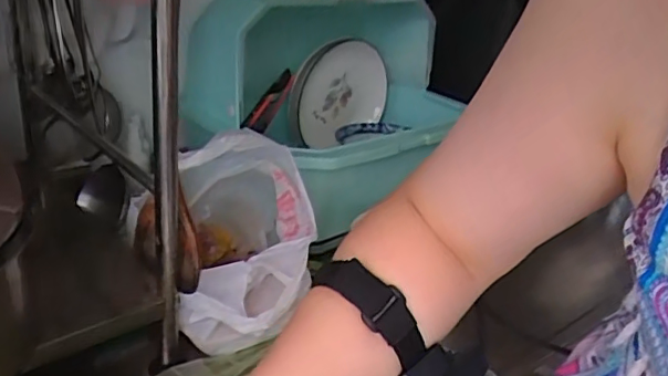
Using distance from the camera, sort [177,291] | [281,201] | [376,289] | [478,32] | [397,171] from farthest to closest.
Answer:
[478,32]
[397,171]
[281,201]
[177,291]
[376,289]

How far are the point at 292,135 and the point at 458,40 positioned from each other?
335mm

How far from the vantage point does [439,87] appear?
3.661 ft

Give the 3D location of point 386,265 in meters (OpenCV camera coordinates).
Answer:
(0.032, 0.047, 0.378)

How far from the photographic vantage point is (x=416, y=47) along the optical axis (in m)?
1.14

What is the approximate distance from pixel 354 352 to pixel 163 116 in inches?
10.50

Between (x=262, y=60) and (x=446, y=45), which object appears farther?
(x=446, y=45)

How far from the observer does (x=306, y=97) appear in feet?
3.55

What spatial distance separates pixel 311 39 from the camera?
3.377 feet

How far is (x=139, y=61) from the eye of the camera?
0.95m

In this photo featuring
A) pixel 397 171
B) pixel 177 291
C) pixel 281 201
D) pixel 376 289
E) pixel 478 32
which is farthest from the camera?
pixel 478 32

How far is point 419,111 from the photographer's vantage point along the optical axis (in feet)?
3.74

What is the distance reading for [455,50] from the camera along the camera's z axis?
1097 millimetres

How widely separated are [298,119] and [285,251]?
45.4cm

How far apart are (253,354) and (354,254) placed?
29.6cm

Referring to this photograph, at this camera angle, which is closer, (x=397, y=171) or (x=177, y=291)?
(x=177, y=291)

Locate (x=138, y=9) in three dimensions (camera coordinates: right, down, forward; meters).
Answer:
(-0.274, -0.250, 0.877)

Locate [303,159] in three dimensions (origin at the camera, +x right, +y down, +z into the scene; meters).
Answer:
(-0.037, -0.035, 0.767)

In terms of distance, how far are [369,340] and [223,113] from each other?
0.83 metres

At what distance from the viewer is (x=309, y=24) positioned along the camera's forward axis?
0.97 meters

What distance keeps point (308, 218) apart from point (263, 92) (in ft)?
1.32

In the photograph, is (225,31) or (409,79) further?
(409,79)

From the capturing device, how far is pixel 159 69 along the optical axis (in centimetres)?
50.3
